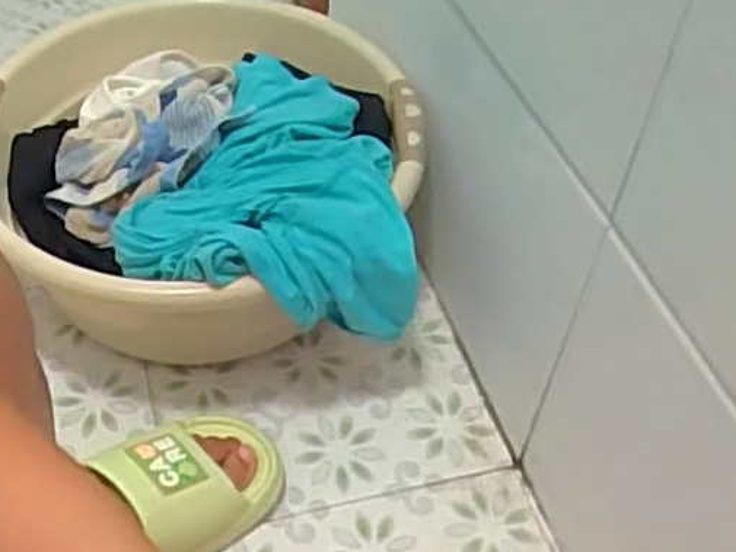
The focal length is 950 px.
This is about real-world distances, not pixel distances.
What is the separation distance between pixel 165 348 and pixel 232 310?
75mm

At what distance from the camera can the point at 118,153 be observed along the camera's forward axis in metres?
0.86

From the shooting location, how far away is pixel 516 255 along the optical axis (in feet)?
3.04

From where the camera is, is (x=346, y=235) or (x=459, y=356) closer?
(x=346, y=235)

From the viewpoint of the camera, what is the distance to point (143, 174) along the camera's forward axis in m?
0.83

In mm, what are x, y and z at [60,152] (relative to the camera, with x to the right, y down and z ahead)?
(-304, -122, 909)

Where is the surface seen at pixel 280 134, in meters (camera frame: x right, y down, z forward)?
(-0.077, -0.125, 0.825)

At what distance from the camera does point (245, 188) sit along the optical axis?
79.5 cm

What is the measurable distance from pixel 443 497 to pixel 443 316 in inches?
7.39

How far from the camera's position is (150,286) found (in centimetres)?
73.1

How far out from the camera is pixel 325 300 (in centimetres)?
76.3

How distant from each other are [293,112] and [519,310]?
0.975ft

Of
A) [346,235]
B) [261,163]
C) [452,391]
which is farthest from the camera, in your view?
[452,391]

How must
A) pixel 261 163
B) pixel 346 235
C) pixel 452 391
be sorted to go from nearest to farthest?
pixel 346 235, pixel 261 163, pixel 452 391

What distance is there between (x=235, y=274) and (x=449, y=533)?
283mm

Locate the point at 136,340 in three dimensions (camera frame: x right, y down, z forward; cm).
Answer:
(-21.6, 6.0, 87.6)

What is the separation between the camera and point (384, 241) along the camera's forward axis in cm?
75.5

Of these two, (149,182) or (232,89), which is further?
(232,89)

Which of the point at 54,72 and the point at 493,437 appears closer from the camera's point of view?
the point at 493,437

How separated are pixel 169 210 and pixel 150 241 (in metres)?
0.04

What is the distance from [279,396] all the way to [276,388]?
0.01 metres

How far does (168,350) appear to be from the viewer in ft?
2.89

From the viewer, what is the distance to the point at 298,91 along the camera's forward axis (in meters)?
0.92
